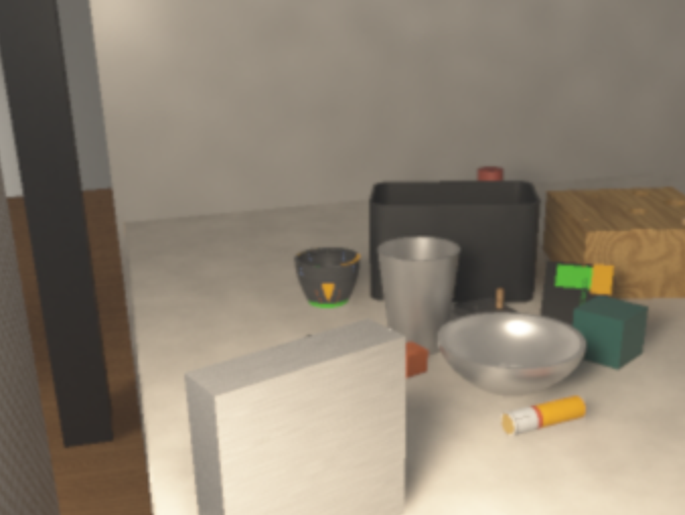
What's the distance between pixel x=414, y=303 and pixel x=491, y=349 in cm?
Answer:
~8.1 centimeters
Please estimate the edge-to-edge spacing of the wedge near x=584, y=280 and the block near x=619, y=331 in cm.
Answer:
~2.7 centimeters
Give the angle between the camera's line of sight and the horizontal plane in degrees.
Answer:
~18°
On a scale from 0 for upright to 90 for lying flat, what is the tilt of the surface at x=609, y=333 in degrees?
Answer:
~0°
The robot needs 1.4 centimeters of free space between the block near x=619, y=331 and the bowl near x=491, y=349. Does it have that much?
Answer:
yes
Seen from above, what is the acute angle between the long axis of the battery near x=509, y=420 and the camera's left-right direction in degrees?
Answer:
~25°
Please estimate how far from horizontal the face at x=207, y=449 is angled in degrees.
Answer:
~90°
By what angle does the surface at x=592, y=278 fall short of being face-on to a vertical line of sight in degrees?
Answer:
~54°
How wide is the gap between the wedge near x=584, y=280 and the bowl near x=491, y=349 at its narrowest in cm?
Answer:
~8.4 centimeters
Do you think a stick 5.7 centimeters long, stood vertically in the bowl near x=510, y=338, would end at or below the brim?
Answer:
no
